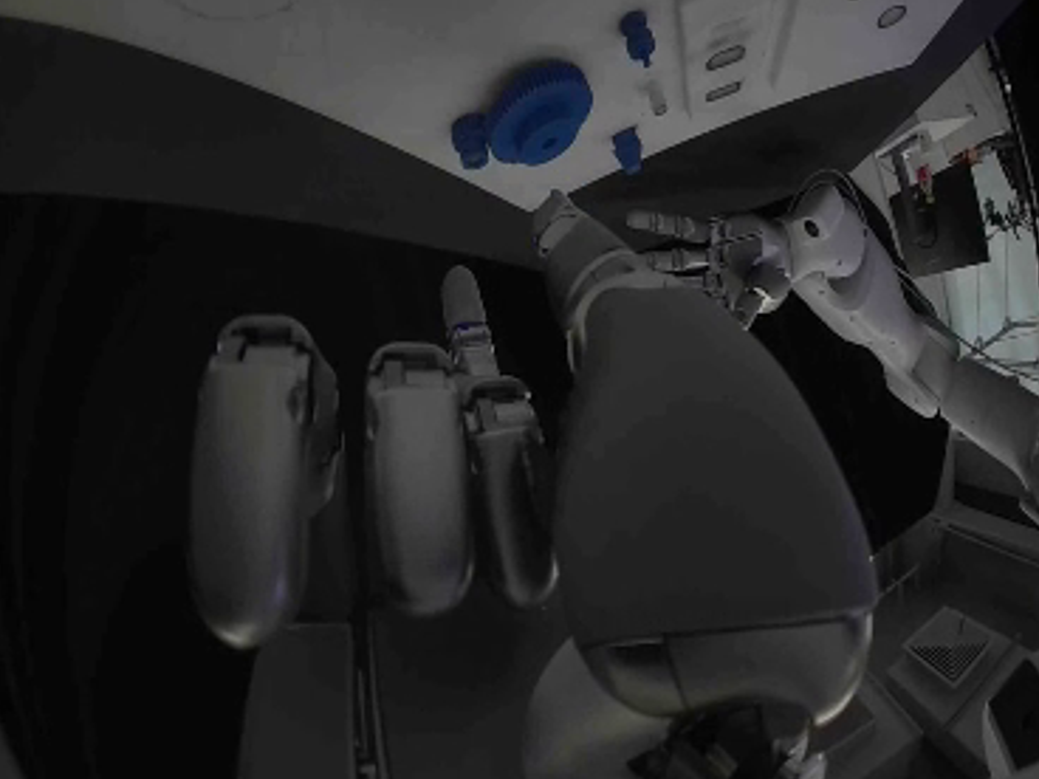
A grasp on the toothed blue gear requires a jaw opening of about 6.0 centimeters.
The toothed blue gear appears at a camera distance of 18.9 centimeters.
